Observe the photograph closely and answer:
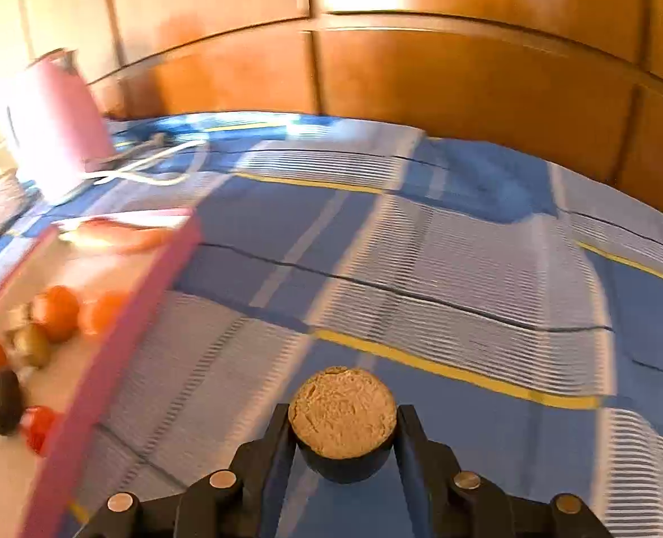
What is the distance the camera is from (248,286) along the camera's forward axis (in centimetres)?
22.7

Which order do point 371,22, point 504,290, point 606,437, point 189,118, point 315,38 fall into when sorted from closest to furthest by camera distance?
point 606,437, point 504,290, point 371,22, point 315,38, point 189,118

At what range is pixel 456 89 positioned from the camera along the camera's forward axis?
1.154 ft

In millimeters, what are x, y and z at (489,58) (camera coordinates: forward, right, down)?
(311, 170, -245)

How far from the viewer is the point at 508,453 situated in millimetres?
128

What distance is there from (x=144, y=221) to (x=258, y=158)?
15.3cm

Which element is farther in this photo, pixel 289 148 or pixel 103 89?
pixel 103 89

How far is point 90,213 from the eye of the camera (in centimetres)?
35.2

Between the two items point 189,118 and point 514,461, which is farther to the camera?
point 189,118

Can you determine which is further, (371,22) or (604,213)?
(371,22)

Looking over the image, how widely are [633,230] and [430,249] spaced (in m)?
0.223

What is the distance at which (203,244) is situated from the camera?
26.9 centimetres

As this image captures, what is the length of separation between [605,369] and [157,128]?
2.162 ft

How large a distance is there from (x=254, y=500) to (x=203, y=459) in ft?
0.283

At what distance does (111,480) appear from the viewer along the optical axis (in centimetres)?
12.4

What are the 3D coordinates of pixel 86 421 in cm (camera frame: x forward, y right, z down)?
(13.8, -13.3, 7.5)

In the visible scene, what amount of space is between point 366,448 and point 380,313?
11.0 cm

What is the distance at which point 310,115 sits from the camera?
1.460 feet

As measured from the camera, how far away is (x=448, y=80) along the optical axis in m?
0.349

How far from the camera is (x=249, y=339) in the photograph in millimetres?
192

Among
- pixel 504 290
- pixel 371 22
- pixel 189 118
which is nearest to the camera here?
pixel 504 290

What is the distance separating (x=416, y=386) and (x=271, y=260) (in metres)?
0.136

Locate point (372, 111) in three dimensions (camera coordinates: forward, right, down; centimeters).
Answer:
(41.2, 5.0, -20.4)
